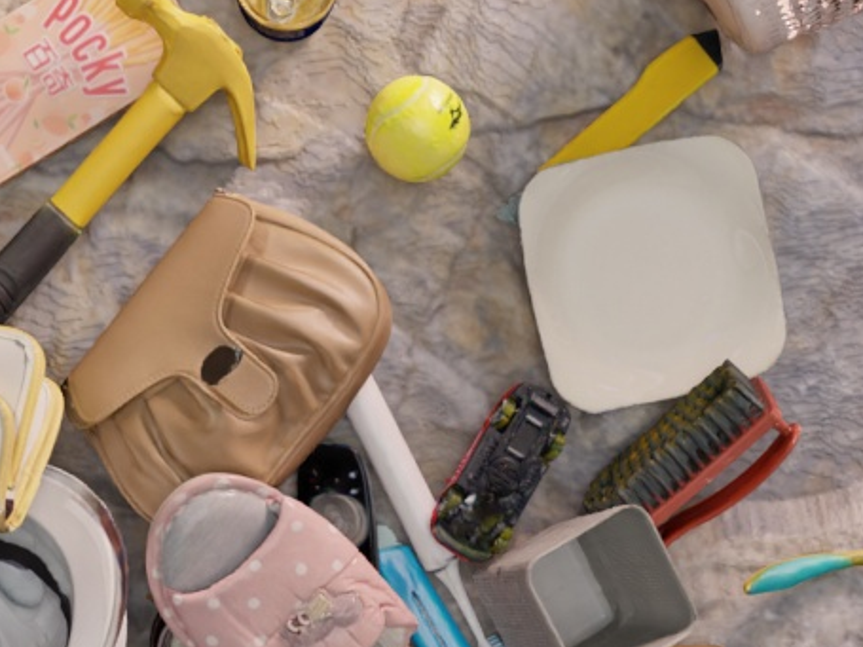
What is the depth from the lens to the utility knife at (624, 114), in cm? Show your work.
Edge pixels: (502, 220), (719, 35)
Actual span parallel to the image plane ≈ 18.5 cm
Apparent span = √((719 − 502)² + (220 − 35)²) = 285 px
Focal length ≈ 1740 px
Depth = focal length × actual span ÷ apparent span = 1740 × 18.5 ÷ 285 = 112.9 cm
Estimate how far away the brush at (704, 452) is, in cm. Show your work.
Edge pixels: (583, 513), (736, 366)
Actual span parallel to the image plane ≈ 13.6 cm
Apparent span = √((736 − 583)² + (513 − 366)²) = 212 px
Depth = focal length × actual span ÷ apparent span = 1740 × 13.6 ÷ 212 = 111.6 cm
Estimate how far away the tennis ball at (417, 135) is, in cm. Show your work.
Edge pixels: (417, 74), (417, 183)
Actual span parallel to the image plane ≈ 6.8 cm
Apparent span = 183 − 74 = 109 px
Depth = focal length × actual span ÷ apparent span = 1740 × 6.8 ÷ 109 = 108.6 cm
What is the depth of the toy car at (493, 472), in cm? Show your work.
Edge pixels: (547, 388), (455, 556)
Actual span parallel to the image plane ≈ 12.3 cm
Apparent span = √((547 − 455)² + (556 − 388)²) = 192 px
Depth = focal length × actual span ÷ apparent span = 1740 × 12.3 ÷ 192 = 111.5 cm
